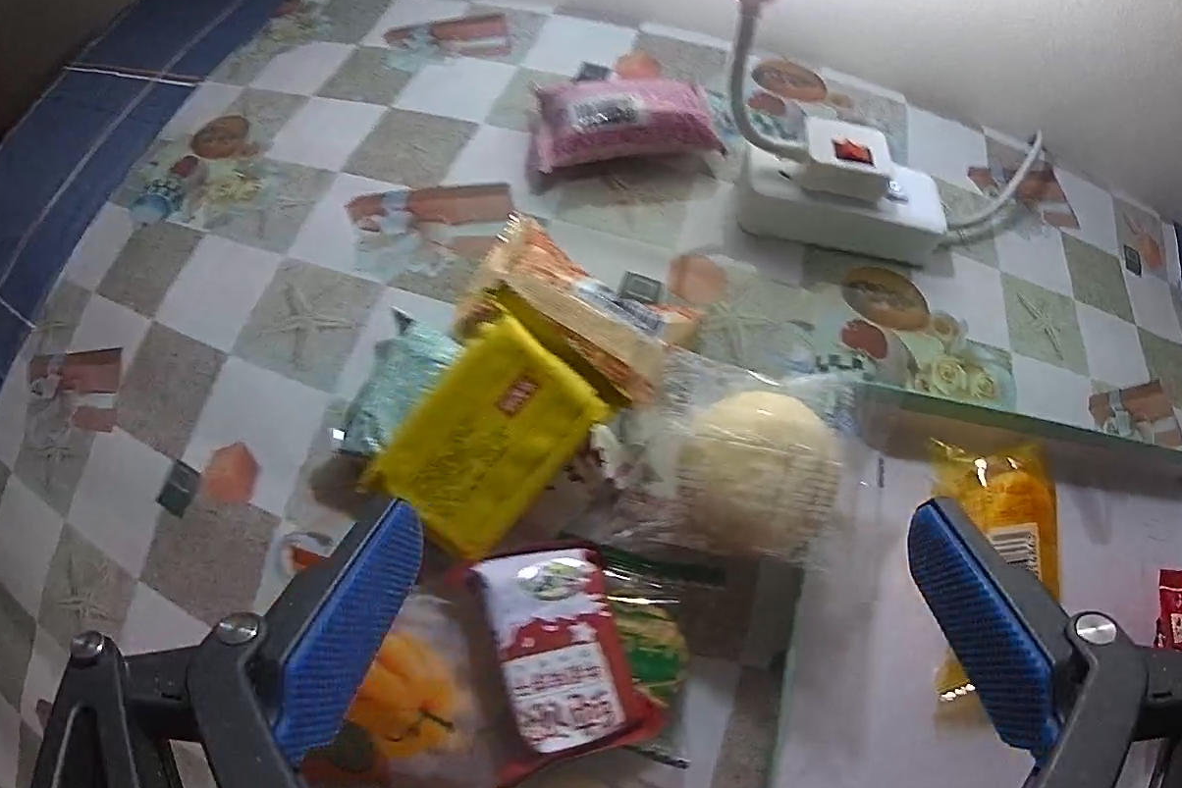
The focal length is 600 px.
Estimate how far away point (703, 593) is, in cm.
22.6
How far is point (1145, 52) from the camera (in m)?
0.307
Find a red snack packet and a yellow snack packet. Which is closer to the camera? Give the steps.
Red snack packet: at (573, 697), depth ≈ 15.9 cm
Yellow snack packet: at (508, 413), depth ≈ 19.3 cm
Comparison: 15.9 < 19.3
Closer to the camera: red snack packet
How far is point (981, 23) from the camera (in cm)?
34.3
